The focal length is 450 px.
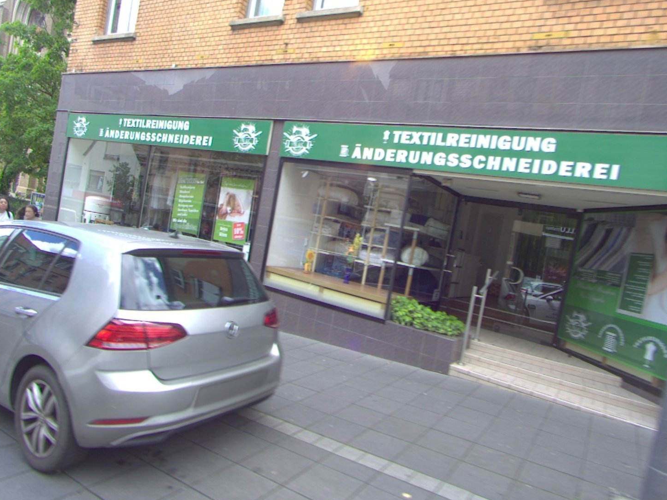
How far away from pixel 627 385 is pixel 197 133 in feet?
25.6

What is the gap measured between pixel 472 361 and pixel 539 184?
2341 mm

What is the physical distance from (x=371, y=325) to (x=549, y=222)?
707cm

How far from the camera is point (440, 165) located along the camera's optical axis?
5.96m

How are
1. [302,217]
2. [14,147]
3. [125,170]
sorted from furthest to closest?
1. [14,147]
2. [125,170]
3. [302,217]

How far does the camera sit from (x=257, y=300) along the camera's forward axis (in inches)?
133

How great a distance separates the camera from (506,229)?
1295 cm

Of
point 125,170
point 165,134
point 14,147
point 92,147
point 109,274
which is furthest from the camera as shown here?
point 14,147

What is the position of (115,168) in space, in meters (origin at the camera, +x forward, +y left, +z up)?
(12.13, 5.74, 2.05)

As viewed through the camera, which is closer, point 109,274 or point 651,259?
point 109,274

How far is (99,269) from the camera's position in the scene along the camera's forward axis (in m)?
2.76

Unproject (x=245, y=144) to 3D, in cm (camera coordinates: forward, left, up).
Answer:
(782, 151, 172)

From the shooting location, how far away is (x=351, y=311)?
21.5ft

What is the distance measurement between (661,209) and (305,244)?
5.37 meters

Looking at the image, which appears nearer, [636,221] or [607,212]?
[636,221]

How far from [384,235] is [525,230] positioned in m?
5.55

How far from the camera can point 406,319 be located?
617 cm

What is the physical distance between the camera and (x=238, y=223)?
860cm

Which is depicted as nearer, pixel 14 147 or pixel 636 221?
pixel 636 221

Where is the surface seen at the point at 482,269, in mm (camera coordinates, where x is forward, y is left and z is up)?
(12193, -4032, -500)

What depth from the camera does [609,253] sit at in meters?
6.30

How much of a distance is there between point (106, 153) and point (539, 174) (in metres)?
10.7

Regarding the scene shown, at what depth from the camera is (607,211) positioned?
21.2ft
